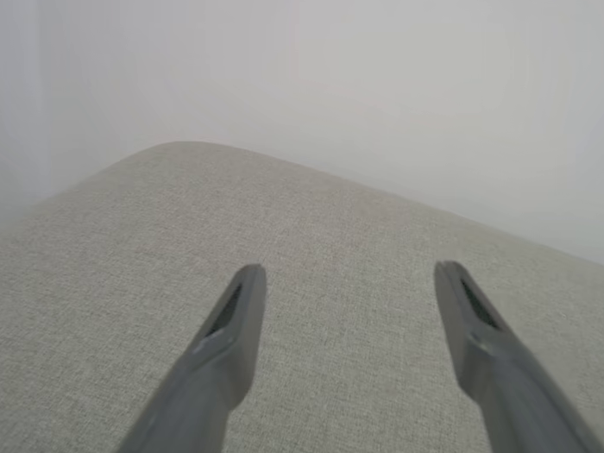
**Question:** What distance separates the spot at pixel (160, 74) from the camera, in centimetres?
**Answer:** 66.2 cm.

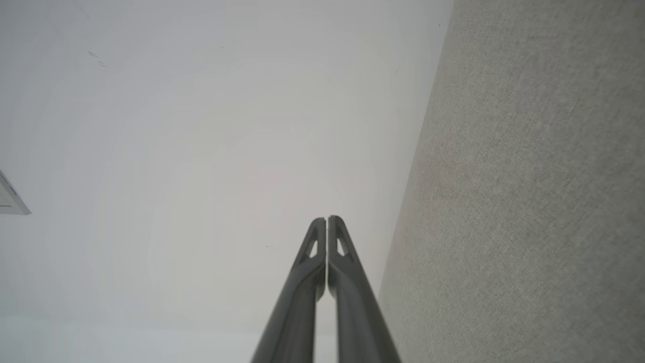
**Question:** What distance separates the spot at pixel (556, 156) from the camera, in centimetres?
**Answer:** 14.6 cm.

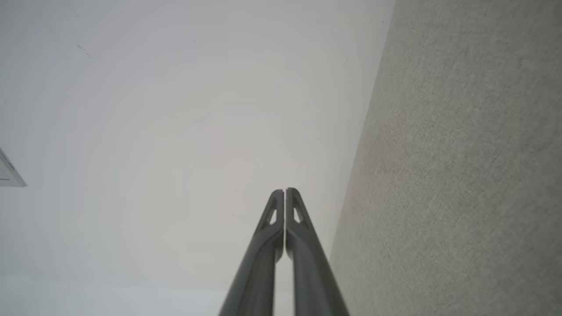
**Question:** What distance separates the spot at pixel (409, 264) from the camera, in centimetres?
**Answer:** 22.3 cm.

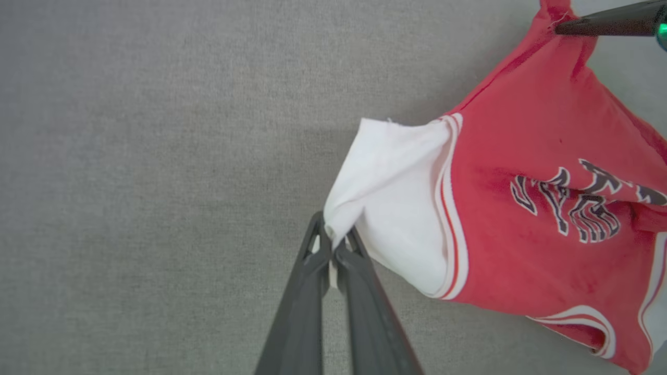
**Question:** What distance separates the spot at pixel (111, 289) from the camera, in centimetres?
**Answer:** 14.6 cm.

